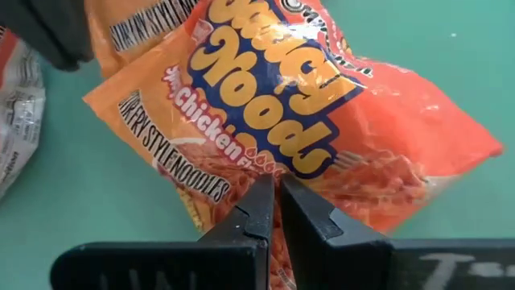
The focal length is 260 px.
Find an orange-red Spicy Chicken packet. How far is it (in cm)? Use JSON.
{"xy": [249, 100], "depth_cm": 9.8}
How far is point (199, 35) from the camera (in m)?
0.109
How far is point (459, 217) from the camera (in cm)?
12.4
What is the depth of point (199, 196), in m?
0.114
